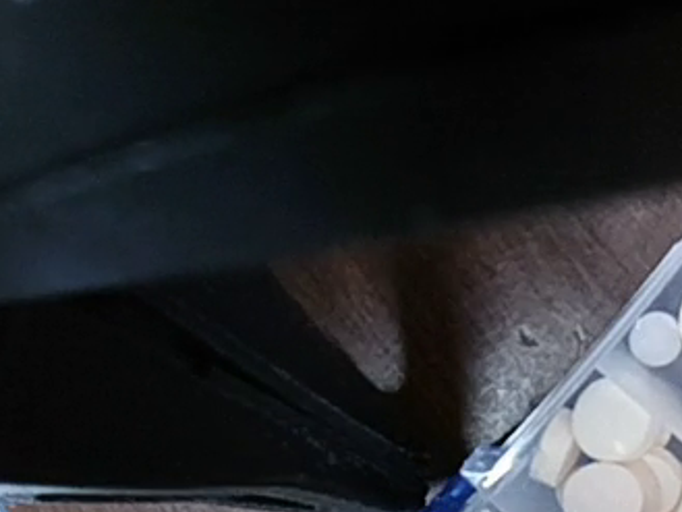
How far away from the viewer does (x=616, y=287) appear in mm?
103

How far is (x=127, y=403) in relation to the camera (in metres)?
0.068

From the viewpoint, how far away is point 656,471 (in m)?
0.095

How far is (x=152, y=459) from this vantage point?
0.226ft

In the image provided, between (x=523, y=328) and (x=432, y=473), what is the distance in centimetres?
3.1

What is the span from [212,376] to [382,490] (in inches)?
1.39

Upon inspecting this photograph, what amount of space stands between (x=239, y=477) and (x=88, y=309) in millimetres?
25

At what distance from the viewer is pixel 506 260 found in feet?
0.363

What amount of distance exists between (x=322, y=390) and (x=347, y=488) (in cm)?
1.4

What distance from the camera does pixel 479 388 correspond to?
4.50 inches

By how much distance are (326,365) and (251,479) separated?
0.077ft

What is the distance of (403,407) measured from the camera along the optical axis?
121 millimetres

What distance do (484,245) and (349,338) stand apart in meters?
0.030

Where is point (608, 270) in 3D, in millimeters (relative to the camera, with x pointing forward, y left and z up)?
(103, -41, -3)

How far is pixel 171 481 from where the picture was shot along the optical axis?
0.070 m

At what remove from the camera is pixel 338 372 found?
0.099 meters

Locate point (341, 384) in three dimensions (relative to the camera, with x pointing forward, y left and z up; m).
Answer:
(0.098, 0.000, -0.018)

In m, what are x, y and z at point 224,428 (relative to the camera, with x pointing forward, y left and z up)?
(0.077, 0.013, -0.019)
